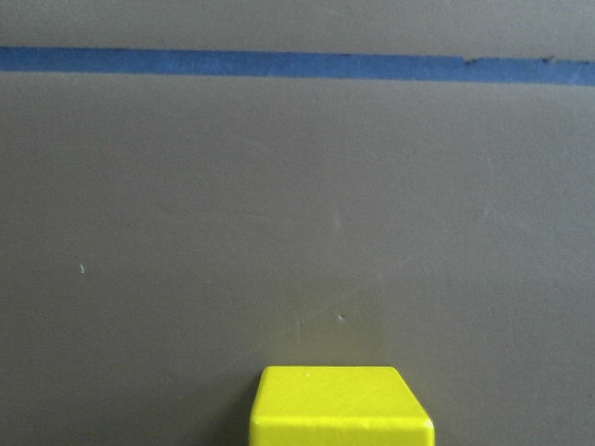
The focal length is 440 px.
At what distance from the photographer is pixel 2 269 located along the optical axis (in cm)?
17.0

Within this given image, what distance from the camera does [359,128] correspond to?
170 mm

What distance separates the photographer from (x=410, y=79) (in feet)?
0.560

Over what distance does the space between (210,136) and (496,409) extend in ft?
0.494

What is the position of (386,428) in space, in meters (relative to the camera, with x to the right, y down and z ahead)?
(0.024, 0.055, 0.119)

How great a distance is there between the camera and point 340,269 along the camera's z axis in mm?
169

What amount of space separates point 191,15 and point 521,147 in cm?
13.7

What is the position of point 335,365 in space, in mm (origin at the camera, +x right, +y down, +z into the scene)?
(14, 54, 168)

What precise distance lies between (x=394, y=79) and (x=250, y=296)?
0.100m

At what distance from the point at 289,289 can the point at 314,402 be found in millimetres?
47

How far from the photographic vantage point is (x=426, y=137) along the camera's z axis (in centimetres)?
17.0

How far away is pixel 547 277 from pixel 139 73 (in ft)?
0.575

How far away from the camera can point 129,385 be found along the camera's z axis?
168mm

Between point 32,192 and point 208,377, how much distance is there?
0.321 ft

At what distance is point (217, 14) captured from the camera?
172 mm

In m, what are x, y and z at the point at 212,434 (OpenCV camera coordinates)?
(-0.032, 0.080, 0.168)

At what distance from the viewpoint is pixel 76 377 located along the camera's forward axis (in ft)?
0.553

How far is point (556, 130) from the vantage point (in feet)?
0.557
